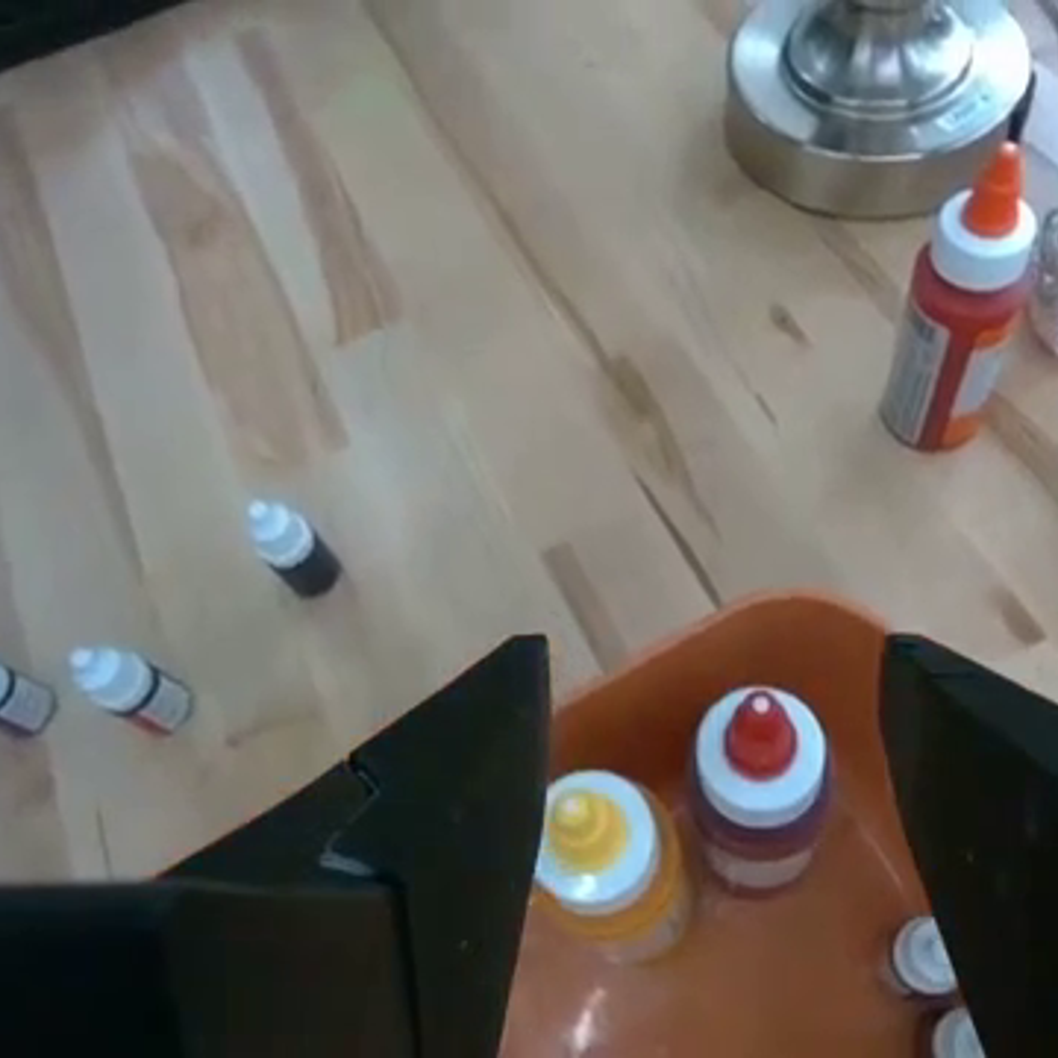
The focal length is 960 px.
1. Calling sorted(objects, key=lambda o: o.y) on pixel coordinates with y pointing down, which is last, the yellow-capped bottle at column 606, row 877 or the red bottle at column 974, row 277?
the yellow-capped bottle
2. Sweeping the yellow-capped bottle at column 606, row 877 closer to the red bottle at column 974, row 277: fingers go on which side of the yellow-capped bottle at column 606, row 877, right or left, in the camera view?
left
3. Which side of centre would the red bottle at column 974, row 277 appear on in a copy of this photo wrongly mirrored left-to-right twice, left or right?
right
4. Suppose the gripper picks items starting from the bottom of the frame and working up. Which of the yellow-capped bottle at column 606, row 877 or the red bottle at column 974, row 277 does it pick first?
the yellow-capped bottle
